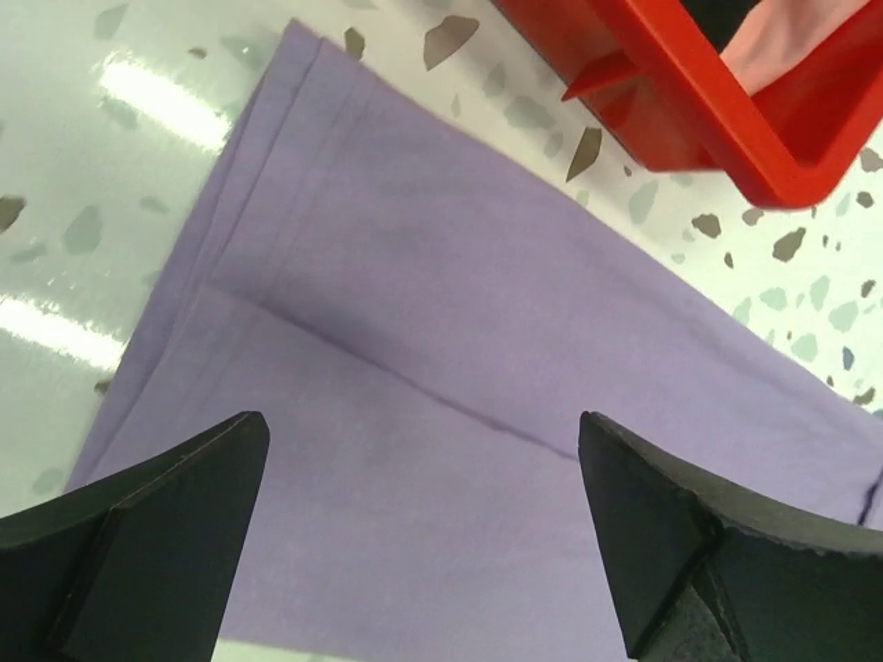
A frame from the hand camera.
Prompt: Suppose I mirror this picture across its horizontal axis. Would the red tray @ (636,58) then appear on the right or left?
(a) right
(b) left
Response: (a) right

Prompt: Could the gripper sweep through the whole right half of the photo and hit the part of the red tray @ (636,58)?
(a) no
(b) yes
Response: (b) yes

